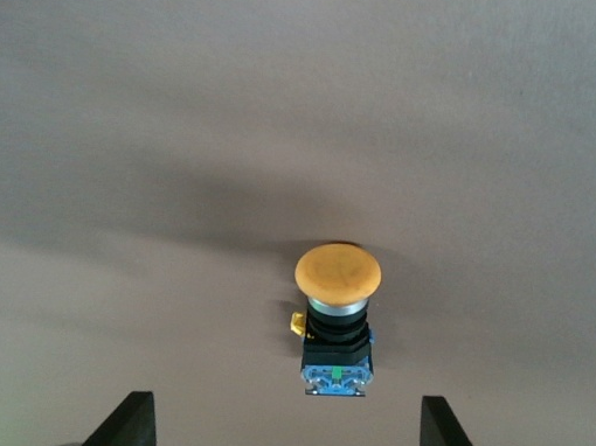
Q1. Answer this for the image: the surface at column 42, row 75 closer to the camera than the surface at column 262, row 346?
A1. yes

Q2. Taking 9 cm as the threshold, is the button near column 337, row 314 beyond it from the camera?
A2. yes

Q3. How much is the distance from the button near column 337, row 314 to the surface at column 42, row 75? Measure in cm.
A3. 15.7

